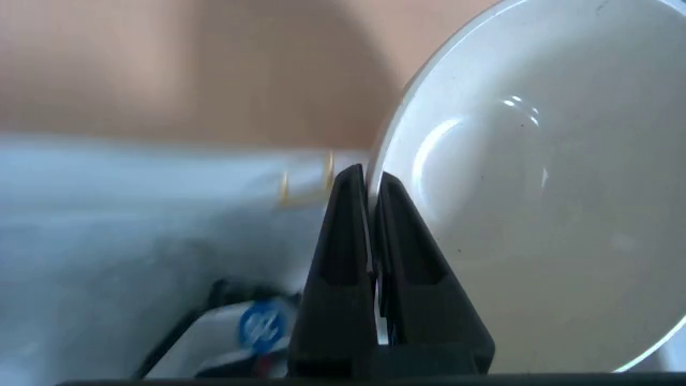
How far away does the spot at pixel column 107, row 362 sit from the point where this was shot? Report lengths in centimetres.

73 cm

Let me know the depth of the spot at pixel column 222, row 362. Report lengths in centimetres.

63 cm

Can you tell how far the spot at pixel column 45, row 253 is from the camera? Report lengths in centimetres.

67 cm

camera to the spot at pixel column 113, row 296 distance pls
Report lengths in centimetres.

73 cm

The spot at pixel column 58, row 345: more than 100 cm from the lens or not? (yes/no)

No

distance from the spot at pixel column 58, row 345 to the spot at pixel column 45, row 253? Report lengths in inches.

7 in

